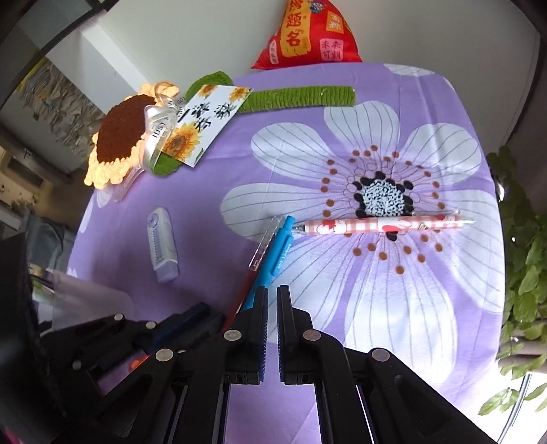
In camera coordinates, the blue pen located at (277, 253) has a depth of 5.9 in.
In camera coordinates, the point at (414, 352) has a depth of 4.0 in.
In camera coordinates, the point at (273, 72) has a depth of 10.4 in.
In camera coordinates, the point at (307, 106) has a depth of 8.5 in.
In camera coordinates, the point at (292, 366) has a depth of 2.6 in.
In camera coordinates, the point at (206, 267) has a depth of 6.9 in.
